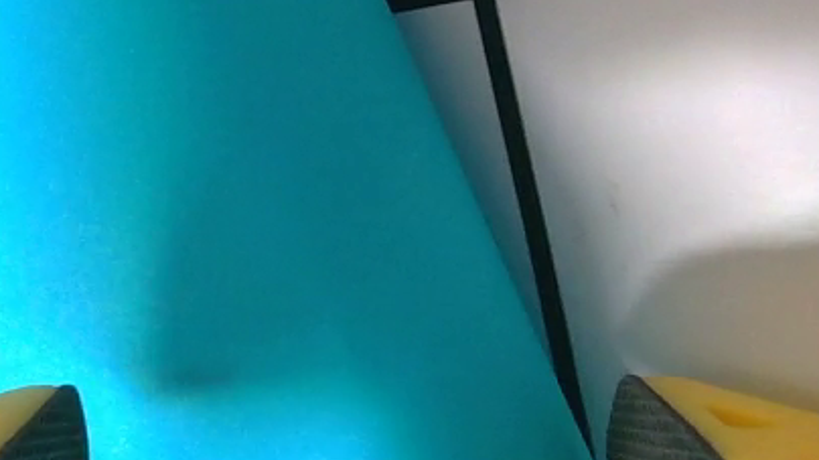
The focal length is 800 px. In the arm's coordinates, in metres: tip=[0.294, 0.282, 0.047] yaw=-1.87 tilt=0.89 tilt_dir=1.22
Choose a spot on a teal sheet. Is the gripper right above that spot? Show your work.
Teal sheet: pixel (102, 65)
Where the gripper would land: (401, 387)
Error right in the image ~ -0.035 m
Error up in the image ~ 0.036 m
Image right, in the arm's axes = (cos(yaw), sin(yaw)) = (cos(-1.87), sin(-1.87)) = (-0.295, -0.956)
Image up, in the arm's axes = (-sin(yaw), cos(yaw)) = (0.956, -0.295)
Move = error right * image right + error up * image up = -0.035 * (-0.295, -0.956) + 0.036 * (0.956, -0.295) = (0.045, 0.023) m
New position = tip + move = (0.294, 0.282) + (0.045, 0.023) = (0.339, 0.305) m
Distance to move = sqrt(0.045**2 + 0.023**2) = 0.051 m
Lined up (within 0.02 m)? 0.051 >= 0.02, so no
